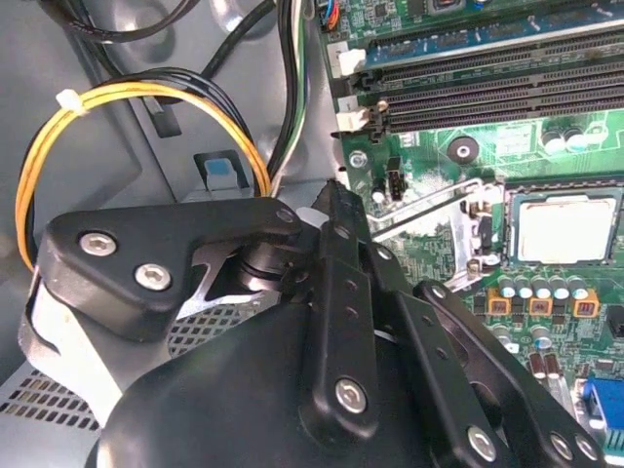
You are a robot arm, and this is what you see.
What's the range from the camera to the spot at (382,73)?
14 cm.
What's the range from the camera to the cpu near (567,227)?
15 cm.
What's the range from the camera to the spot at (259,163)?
15 cm.
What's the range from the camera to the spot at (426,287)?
12 cm.
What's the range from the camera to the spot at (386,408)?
7 cm.
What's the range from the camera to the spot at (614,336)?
18 cm.
